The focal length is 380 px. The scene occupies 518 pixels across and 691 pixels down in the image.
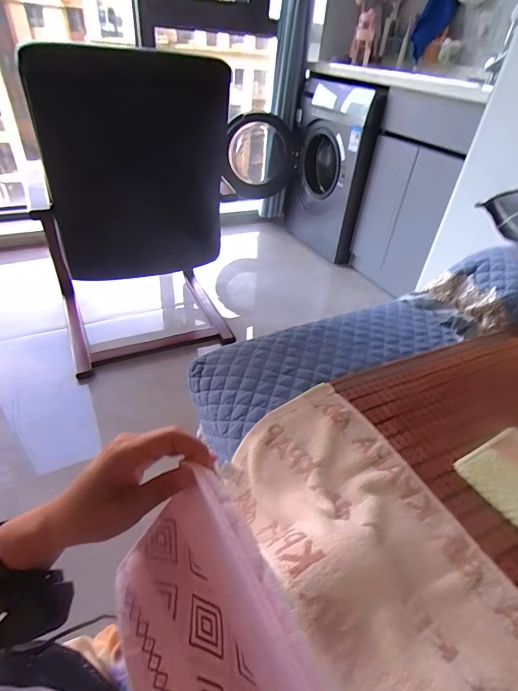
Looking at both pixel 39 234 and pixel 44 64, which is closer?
pixel 44 64

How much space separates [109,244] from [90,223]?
8.9 centimetres

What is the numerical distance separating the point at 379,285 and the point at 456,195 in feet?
1.861

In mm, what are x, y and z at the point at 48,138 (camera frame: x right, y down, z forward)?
(-552, -543, 990)

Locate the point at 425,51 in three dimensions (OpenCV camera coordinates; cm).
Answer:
(72.7, -128.3, 165.1)

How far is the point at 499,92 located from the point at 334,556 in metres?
1.494

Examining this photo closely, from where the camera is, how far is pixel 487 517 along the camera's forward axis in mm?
555

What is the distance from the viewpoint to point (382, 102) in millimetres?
1504

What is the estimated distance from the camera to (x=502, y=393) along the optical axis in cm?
75.3

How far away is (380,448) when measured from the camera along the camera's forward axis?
62.1cm

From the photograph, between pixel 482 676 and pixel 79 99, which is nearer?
pixel 482 676

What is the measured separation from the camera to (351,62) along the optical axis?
1.618 m

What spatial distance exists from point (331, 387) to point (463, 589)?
35.2cm

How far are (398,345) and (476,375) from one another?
0.167 metres

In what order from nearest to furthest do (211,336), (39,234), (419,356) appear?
(419,356) → (211,336) → (39,234)

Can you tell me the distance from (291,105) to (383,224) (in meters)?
0.717

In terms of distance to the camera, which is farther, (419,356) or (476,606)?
(419,356)

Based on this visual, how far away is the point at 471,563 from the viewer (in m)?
0.496

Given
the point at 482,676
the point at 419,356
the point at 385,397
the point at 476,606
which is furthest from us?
the point at 419,356

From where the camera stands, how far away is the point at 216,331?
1472 mm

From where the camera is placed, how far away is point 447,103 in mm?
1372

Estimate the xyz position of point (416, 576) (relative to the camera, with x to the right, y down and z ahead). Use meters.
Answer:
(0.202, 0.297, 0.486)

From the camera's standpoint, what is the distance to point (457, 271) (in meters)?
1.024
